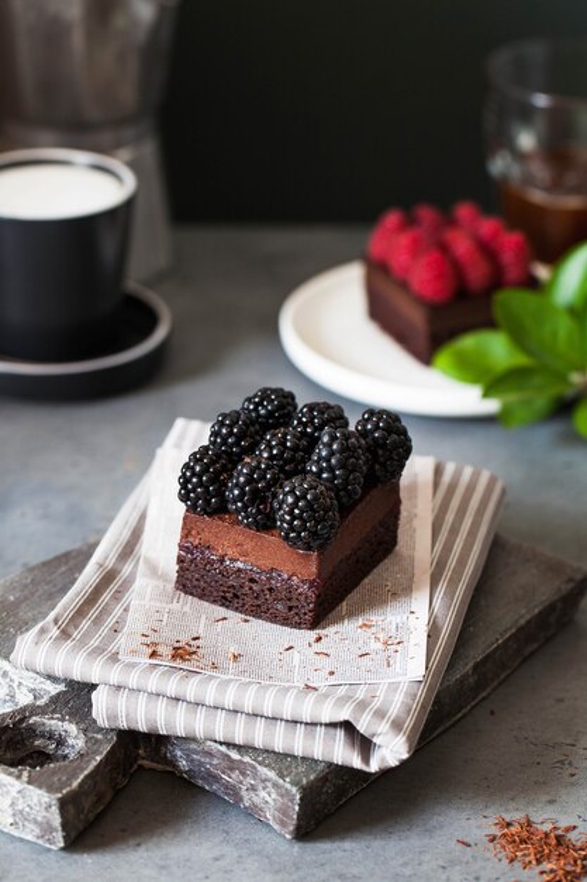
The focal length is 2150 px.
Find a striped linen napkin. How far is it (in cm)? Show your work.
Position in the image: (252, 703)
Edges: (20, 665), (459, 623)
Apparent size = √((459 − 20)² + (665 − 623)²) = 441 px
Real size ≈ 16.4 cm
Distance from the camera = focal length × real size / apparent size = 2150 × 16.4 / 441 = 80.0 cm
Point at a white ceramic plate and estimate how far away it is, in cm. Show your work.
Position in the image: (363, 351)
Edges: (287, 297), (484, 416)
Apparent size = √((484 − 287)² + (416 − 297)²) = 230 px
Real size ≈ 12.0 cm
Distance from the camera = focal length × real size / apparent size = 2150 × 12.0 / 230 = 112.2 cm
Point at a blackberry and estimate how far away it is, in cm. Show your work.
Position in the image: (306, 513)
Edges: (297, 475), (314, 550)
Apparent size = √((314 − 297)² + (550 − 475)²) = 77 px
Real size ≈ 2.9 cm
Distance from the camera = focal length × real size / apparent size = 2150 × 2.9 / 77 = 81.0 cm
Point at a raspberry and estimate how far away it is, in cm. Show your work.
Position in the image: (470, 261)
Edges: (449, 227), (487, 290)
Apparent size = √((487 − 449)² + (290 − 227)²) = 74 px
Real size ≈ 3.8 cm
Distance from the camera = focal length × real size / apparent size = 2150 × 3.8 / 74 = 110.4 cm
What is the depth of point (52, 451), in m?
1.041
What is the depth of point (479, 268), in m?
1.094
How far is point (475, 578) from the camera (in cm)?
87.6
